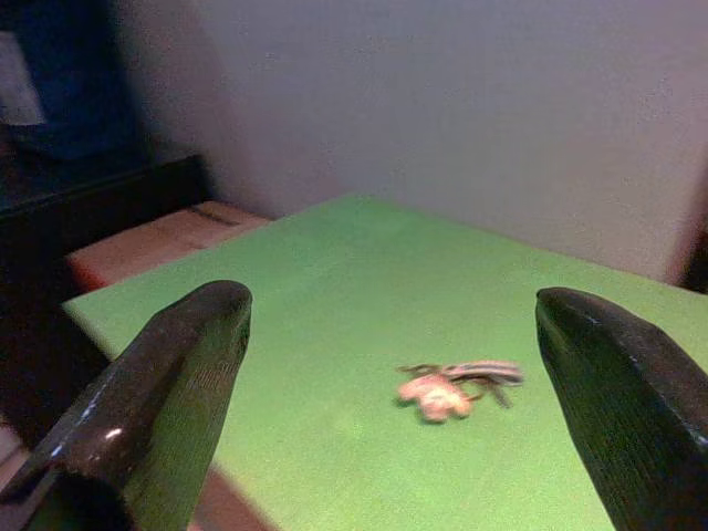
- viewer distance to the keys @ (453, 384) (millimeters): 362
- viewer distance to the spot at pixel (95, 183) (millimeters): 821
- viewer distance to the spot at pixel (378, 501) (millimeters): 279
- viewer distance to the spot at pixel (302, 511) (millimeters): 275
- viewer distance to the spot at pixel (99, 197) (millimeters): 820
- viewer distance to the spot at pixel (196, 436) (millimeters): 74
